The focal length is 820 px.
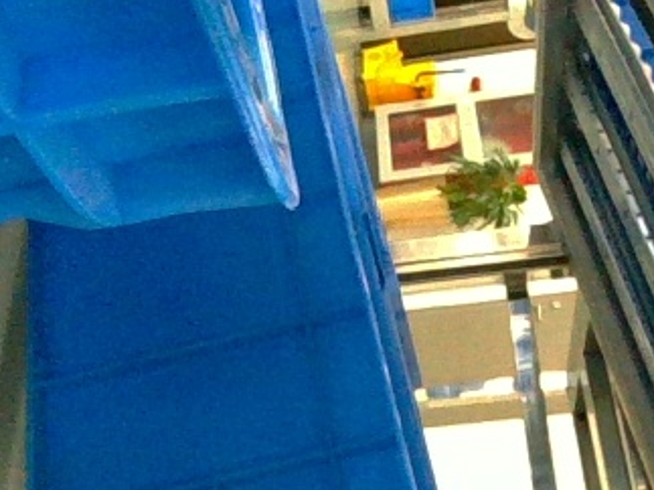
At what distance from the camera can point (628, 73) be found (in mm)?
943

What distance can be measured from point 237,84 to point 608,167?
103.4 centimetres

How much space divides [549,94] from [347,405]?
0.974m

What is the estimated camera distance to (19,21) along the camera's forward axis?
0.307 ft

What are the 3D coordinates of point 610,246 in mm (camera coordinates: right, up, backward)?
(400, -1, -1123)

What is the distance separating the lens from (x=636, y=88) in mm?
924

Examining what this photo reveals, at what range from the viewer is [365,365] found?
1.098 ft

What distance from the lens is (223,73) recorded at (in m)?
0.089

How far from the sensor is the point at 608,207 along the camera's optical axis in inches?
44.85

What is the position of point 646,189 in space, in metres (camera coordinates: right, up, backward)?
(0.396, 0.069, -0.989)

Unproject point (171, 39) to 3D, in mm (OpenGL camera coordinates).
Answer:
(-17, 23, -95)

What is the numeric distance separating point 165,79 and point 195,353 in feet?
0.888

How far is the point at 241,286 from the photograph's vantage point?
0.368 m

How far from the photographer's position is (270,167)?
10.4cm

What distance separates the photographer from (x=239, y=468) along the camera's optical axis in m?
0.319
